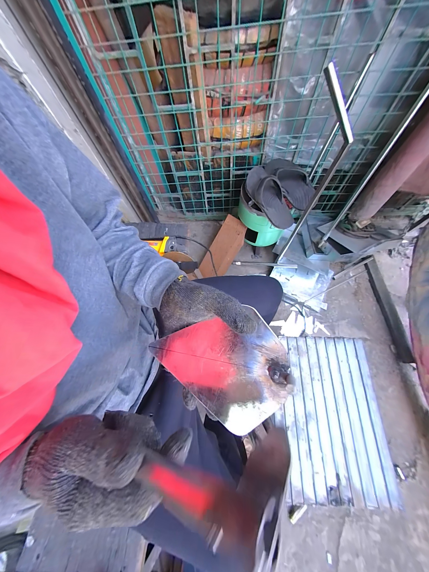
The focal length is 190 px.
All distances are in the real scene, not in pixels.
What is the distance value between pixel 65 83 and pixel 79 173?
56.1 cm

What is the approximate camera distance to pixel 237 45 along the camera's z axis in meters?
0.56

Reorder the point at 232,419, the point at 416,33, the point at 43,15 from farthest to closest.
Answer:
the point at 416,33 → the point at 43,15 → the point at 232,419

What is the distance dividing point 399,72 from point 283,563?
1.62m

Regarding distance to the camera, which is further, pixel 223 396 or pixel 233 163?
pixel 233 163

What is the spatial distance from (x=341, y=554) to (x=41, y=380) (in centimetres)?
111.5

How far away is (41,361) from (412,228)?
1.59 metres

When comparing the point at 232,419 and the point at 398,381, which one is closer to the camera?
the point at 232,419

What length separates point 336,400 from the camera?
1.489ft

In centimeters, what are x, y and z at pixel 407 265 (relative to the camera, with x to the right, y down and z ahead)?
(104.9, -11.0, 100.8)

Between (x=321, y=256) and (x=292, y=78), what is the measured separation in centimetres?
70.1

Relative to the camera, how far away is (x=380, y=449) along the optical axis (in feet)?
1.38

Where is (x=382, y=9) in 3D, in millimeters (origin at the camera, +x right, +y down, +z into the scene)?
(430, -709, 476)

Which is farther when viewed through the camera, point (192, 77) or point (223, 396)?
point (192, 77)

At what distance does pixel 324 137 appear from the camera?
2.508 feet

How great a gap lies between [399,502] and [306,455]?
0.646 feet

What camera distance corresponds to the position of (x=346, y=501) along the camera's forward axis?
39.0 centimetres

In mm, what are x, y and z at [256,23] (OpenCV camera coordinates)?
(111, -699, 493)

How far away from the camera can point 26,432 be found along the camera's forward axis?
188mm

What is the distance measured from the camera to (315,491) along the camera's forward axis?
401 mm

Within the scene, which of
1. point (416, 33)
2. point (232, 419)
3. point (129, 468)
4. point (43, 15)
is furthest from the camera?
point (416, 33)

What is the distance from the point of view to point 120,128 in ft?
2.35

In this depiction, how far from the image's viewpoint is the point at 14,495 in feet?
0.55
